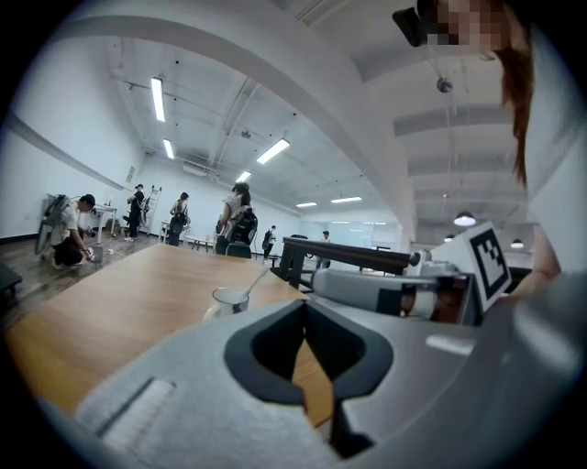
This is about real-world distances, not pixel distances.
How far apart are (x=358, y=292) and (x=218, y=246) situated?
5.008 feet

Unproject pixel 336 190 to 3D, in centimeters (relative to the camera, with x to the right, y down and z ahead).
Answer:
(152.1, -163.4, 502.1)

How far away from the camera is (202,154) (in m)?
3.697

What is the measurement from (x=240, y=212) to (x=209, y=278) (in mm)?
933

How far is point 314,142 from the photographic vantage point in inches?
115.09

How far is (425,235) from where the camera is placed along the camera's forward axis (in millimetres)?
4701

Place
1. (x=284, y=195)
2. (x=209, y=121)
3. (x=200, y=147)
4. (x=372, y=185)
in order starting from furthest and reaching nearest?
(x=284, y=195)
(x=200, y=147)
(x=209, y=121)
(x=372, y=185)

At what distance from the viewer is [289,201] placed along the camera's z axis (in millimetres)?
5459

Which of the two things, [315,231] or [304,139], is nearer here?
[304,139]

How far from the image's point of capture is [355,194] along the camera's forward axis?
187.62 inches

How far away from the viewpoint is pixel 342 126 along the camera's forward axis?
3.317 ft

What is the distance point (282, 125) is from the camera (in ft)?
8.406

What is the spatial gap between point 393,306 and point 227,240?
4.712 ft

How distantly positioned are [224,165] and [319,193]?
383.9cm

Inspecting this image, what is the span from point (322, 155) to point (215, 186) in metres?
3.800

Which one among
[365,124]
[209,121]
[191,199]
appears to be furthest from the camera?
[191,199]

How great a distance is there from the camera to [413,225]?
4310mm

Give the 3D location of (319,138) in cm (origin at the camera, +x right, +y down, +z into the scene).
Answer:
(53.4, -214.8, 276.6)

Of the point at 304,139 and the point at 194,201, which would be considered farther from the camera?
the point at 194,201

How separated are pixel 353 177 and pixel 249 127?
129.93 inches

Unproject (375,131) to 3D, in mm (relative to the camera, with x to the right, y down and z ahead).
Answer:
(1055, -1353, 1441)

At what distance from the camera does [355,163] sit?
1480 millimetres
